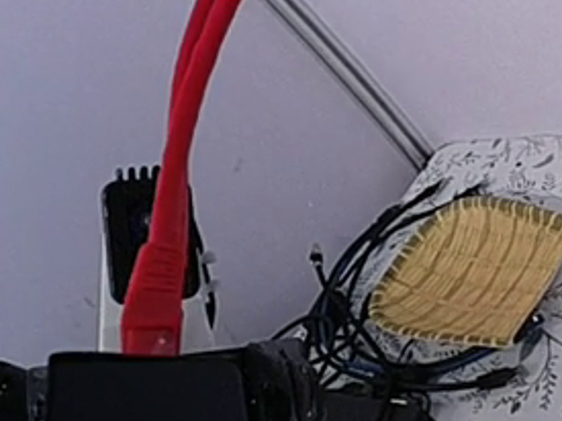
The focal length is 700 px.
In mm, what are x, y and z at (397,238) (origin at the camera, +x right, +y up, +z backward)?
(137, -31, -812)

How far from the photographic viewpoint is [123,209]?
271 mm

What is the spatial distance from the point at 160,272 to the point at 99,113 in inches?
28.19

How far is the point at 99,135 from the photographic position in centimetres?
79.2

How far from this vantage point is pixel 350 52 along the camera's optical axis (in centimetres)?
90.0

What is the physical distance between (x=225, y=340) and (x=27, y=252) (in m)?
0.271

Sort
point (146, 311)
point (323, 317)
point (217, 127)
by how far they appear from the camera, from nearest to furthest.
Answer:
point (146, 311)
point (323, 317)
point (217, 127)

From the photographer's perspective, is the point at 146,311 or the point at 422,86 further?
the point at 422,86

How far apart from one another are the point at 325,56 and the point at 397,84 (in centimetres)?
9.9

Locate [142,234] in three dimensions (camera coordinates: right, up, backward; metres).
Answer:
(-0.054, -0.009, -0.269)

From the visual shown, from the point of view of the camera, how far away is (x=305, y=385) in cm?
19.5

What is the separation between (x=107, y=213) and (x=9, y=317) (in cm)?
55.2

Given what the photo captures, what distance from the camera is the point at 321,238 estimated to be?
915 millimetres

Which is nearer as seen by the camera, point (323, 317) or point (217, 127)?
point (323, 317)

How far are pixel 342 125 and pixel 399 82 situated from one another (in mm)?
97

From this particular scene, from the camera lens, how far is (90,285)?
0.789 metres

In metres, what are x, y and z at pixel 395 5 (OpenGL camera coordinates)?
(0.133, 0.228, -0.757)

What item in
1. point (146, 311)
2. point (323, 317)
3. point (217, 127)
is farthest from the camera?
point (217, 127)

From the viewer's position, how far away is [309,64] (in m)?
0.901

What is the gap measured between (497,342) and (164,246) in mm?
469

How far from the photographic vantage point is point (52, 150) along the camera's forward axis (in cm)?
76.9

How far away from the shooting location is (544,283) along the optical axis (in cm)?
54.6
